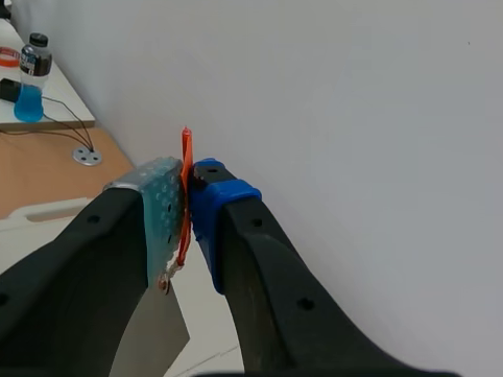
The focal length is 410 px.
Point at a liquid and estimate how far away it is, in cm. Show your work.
Position in the image: (28, 110)
Endpoints: (28, 85), (28, 121)
Size in the image = 121 − 85 = 36 px
Physical size ≈ 9.4 cm
Depth = focal length × physical size / size in the image = 410 × 9.4 / 36 = 107.1 cm
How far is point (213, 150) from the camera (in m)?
0.85
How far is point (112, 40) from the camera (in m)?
1.08
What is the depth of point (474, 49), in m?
0.49
